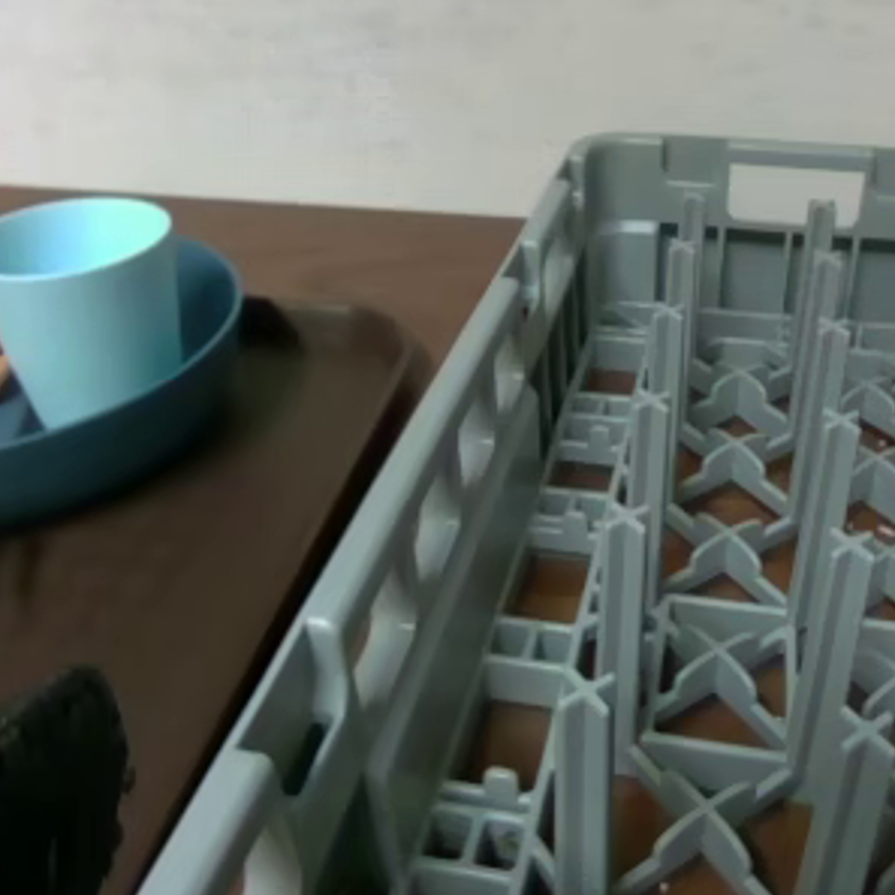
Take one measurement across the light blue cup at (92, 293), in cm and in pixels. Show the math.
True span ≈ 7.1 cm
Edges: (0, 340), (173, 253)
Span in the image = √((173 - 0)² + (340 - 253)²) = 194 px
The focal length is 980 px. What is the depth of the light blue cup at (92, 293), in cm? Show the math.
Distance from the camera = focal length × true span / span in the image = 980 × 7.1 / 194 = 35.9 cm
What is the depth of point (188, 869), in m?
0.148
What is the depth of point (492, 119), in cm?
59.7
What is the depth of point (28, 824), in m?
0.081
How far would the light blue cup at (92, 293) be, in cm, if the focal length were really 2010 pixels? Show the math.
Distance from the camera = focal length × true span / span in the image = 2010 × 7.1 / 194 = 73.6 cm
